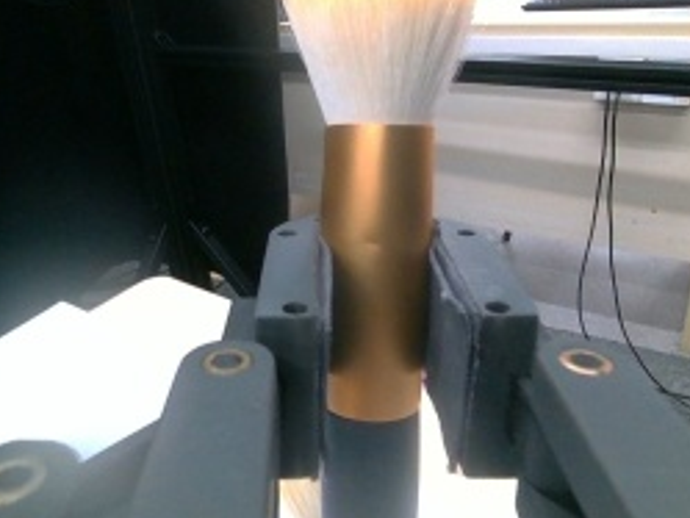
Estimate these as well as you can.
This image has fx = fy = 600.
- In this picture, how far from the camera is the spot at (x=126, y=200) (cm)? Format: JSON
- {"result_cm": 153.3}
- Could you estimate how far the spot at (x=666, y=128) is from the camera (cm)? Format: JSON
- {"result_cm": 120.2}
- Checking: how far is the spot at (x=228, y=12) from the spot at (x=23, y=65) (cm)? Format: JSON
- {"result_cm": 45.5}
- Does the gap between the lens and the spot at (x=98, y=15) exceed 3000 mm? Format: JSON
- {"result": false}
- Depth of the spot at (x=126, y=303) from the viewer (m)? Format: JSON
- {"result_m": 0.565}
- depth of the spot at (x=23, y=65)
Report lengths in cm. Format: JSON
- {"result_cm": 123.5}
